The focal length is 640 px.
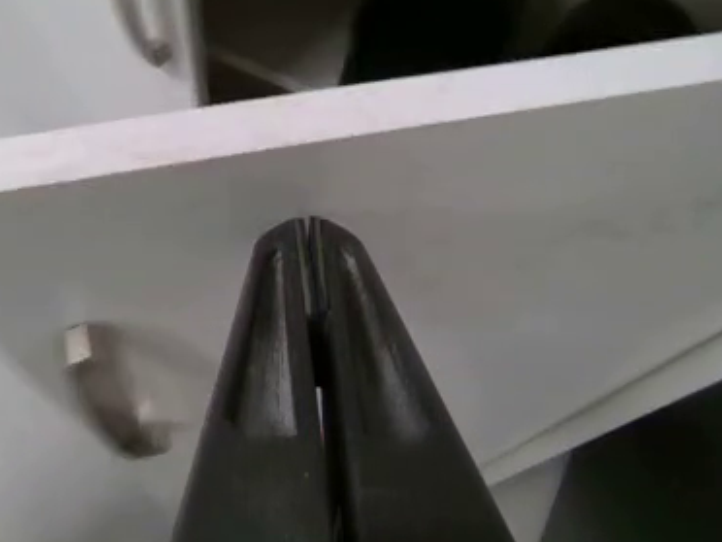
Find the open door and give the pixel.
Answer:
[577,220]

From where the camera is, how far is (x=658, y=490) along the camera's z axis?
72.7 centimetres

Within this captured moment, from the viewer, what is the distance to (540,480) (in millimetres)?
1007

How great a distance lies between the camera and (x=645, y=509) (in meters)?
0.729

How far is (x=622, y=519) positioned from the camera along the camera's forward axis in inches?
30.23

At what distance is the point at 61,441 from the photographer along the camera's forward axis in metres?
0.751
